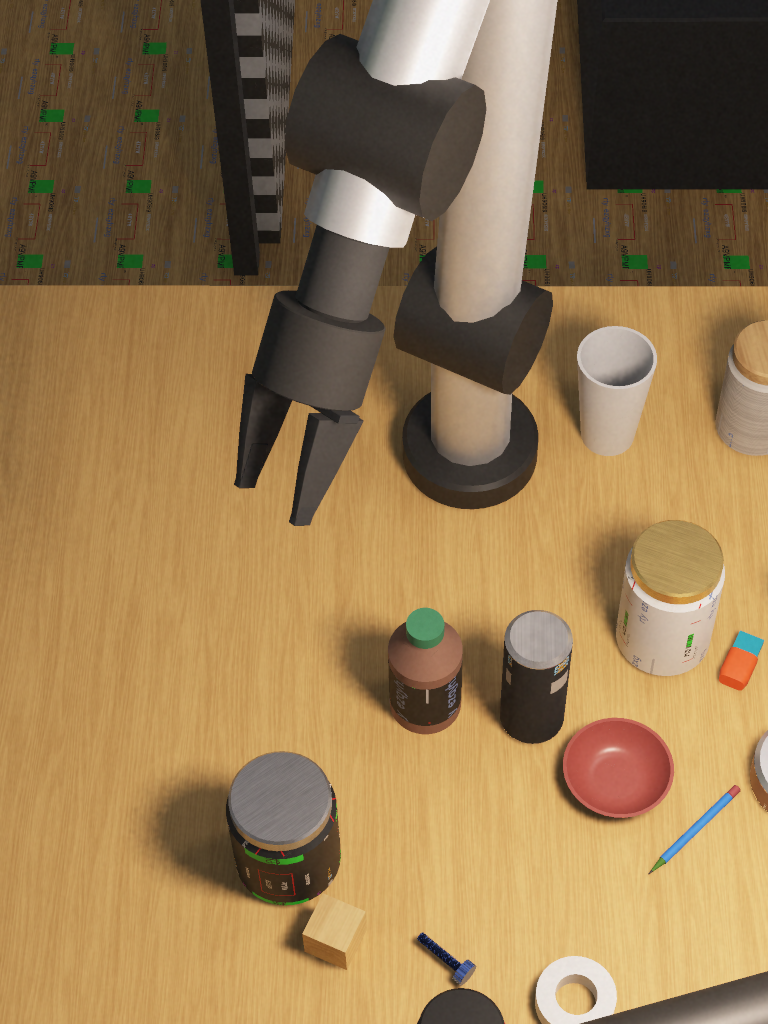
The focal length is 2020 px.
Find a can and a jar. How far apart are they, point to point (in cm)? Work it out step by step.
Can: at (535, 676), depth: about 156.7 cm
Jar: at (670, 597), depth: about 159.5 cm
Offset in the image plane: about 12.4 cm
Depth offset = 159.5 - 156.7 = 2.8 cm
Total distance = sqrt(offset in the image plane^2 + depth offset^2) = sqrt(12.4^2 + 2.8^2) = 12.7 cm
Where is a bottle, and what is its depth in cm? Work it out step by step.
Pixel: (425, 673)
Edges: (388, 671), (461, 671)
Size in the image = 461 - 388 = 73 px
True size: about 5.8 cm
Depth = focal length * true size / size in the image = 2020 * 5.8 / 73 = 160.5 cm
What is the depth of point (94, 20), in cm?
349.1
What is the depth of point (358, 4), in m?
3.50
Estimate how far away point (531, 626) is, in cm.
157.3
